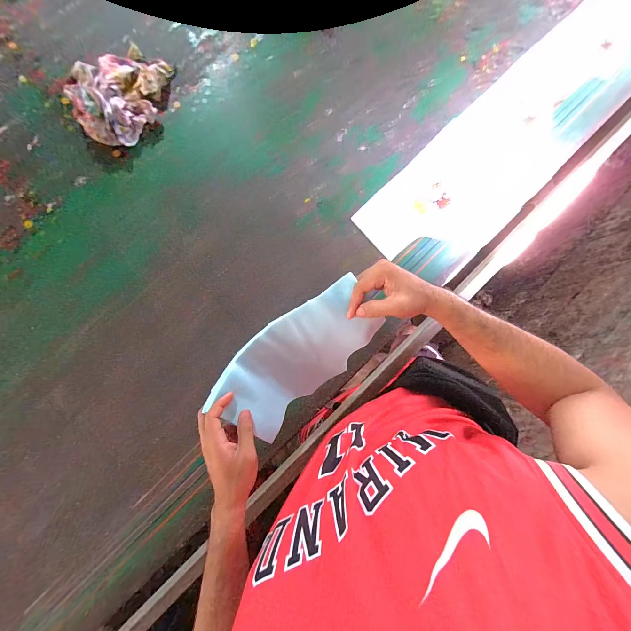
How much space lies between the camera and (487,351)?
378 millimetres

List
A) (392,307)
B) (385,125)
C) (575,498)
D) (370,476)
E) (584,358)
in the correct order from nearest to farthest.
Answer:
1. (575,498)
2. (370,476)
3. (392,307)
4. (385,125)
5. (584,358)

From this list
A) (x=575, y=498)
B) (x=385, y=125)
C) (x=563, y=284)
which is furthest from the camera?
(x=563, y=284)

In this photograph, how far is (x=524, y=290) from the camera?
1.404m

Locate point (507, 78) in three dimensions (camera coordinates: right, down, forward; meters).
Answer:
(0.425, -0.525, 0.616)

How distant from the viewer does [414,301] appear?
0.380 metres

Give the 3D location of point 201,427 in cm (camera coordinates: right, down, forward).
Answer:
(-16.6, 16.2, 40.4)

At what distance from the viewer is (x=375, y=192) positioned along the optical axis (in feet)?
1.922

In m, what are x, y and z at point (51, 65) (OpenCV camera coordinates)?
(-0.481, -0.456, 0.507)

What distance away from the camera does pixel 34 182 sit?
0.508m

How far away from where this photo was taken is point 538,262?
1.488 m

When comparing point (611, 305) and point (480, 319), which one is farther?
point (611, 305)

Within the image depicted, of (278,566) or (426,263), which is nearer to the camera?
(278,566)

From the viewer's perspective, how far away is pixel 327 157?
1.897ft

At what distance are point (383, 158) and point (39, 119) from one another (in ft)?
2.134

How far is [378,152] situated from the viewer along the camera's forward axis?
1.931 ft

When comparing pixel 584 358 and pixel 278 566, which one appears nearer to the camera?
pixel 278 566

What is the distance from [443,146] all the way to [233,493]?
757 mm

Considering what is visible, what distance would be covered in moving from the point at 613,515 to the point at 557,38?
37.29 inches

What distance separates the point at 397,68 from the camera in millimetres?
587

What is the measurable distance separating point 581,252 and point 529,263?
261mm

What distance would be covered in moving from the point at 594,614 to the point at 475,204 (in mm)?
660

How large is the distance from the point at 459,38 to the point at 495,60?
0.311ft
